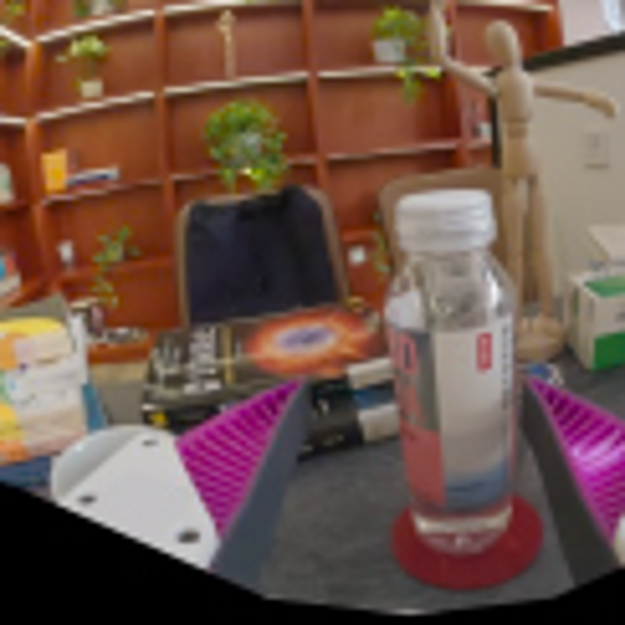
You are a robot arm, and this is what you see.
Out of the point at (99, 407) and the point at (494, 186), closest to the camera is the point at (99, 407).
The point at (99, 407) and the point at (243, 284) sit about 0.60 meters from each other.
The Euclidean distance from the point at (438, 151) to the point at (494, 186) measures 1.52 meters.
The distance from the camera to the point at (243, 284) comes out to 0.94 meters.
